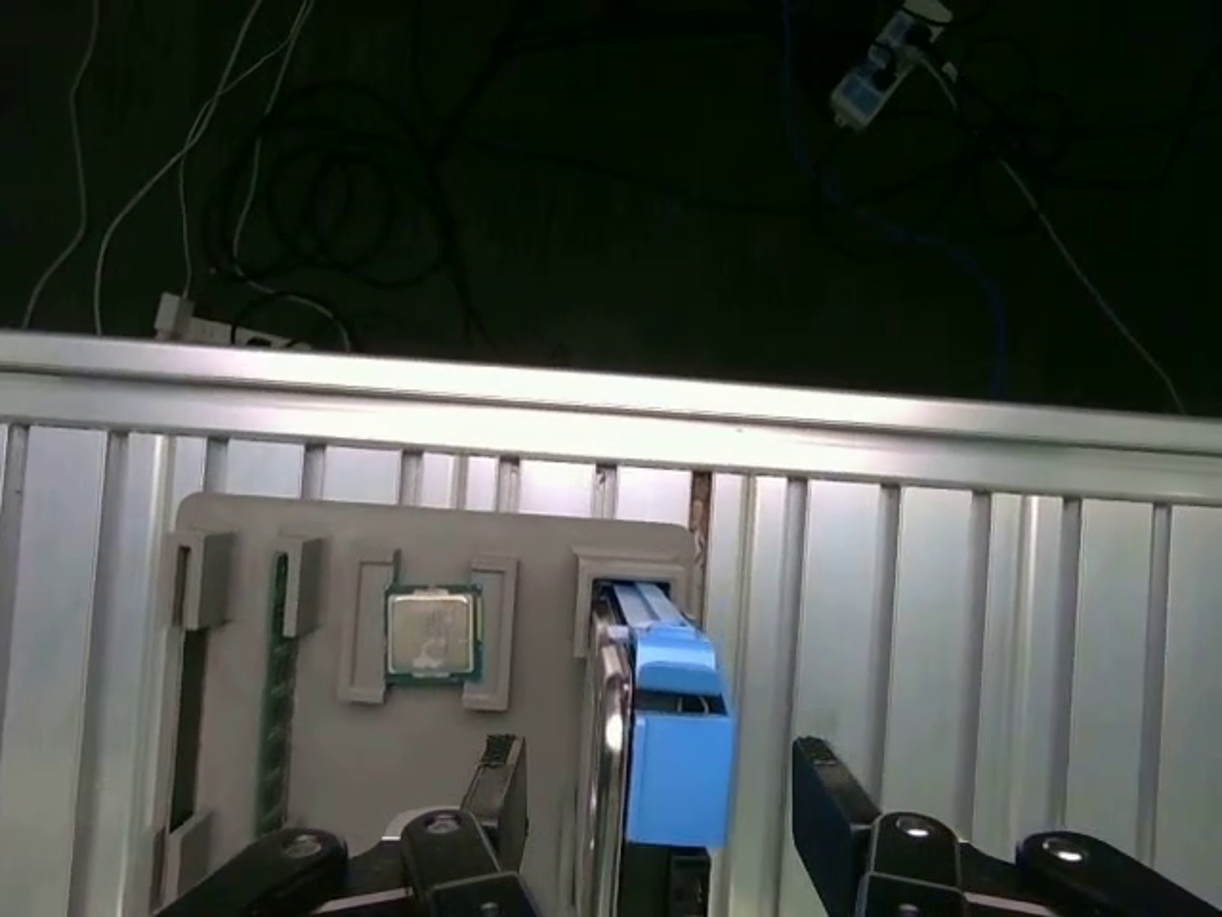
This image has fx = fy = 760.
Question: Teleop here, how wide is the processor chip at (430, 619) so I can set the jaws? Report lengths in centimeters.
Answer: ~3.4 centimeters.

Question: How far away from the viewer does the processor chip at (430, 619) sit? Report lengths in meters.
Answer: ~0.289 meters.

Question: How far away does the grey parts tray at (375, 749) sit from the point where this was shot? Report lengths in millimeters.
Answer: ~299 millimeters.

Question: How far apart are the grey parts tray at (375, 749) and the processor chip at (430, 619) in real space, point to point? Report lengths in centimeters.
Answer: ~6.0 centimeters.

